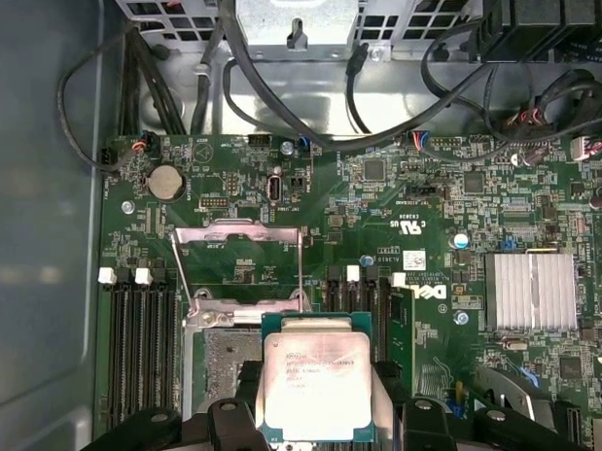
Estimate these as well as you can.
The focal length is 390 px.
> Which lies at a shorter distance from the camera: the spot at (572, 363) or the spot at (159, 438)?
the spot at (159, 438)
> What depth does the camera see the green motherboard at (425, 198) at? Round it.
23 cm
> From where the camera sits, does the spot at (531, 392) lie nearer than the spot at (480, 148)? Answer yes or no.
yes
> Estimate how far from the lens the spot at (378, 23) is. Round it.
22 cm
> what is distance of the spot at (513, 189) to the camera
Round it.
23 cm
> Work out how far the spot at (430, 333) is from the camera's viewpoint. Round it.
22 cm
